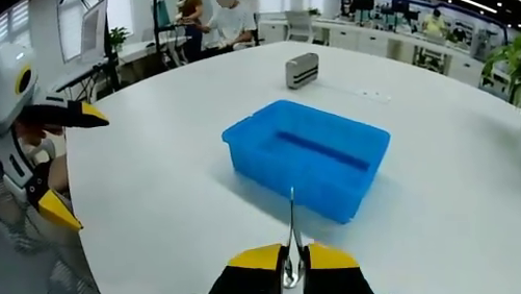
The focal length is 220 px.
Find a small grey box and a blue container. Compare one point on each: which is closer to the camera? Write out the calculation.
Small grey box: at (302, 69), depth: about 50.2 cm
Blue container: at (317, 152), depth: about 30.2 cm
Comparison: 30.2 < 50.2
Answer: blue container
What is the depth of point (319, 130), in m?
0.304
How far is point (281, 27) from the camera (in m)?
2.766
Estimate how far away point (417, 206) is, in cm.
22.1
